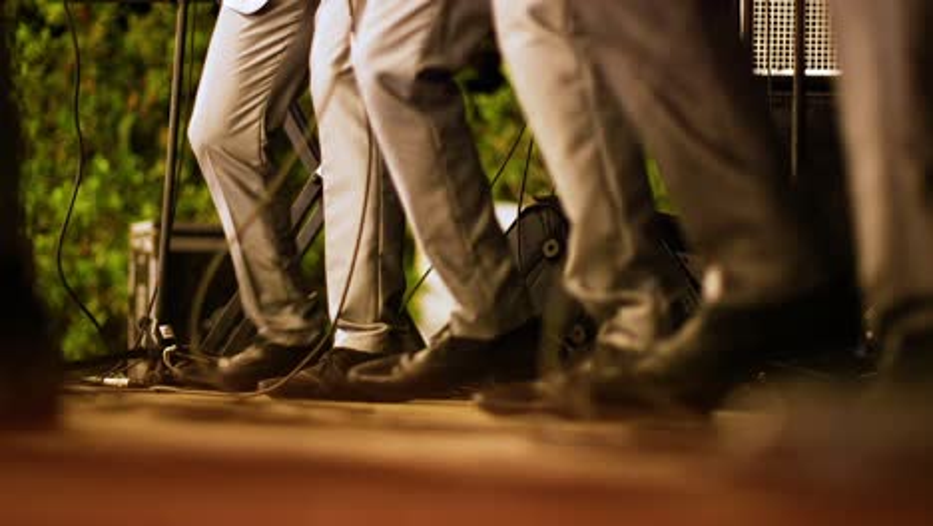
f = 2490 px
- the black dress shoe at (730, 351) physical width (cm): 8
- est. length of the black dress shoe at (730, 351) (cm): 28
- depth of the black dress shoe at (730, 351) (cm): 249
